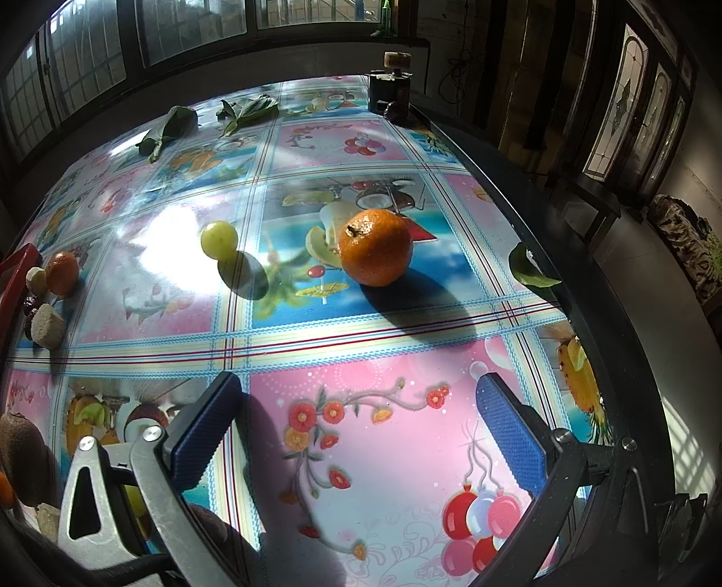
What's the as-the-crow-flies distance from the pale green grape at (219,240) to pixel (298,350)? approximately 7.8 centimeters
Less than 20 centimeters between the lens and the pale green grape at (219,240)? yes
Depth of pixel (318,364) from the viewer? approximately 11.8 centimeters
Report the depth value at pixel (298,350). approximately 12.1 centimeters
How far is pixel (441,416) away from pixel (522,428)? approximately 4.0 centimeters
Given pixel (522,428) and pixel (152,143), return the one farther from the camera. pixel (152,143)
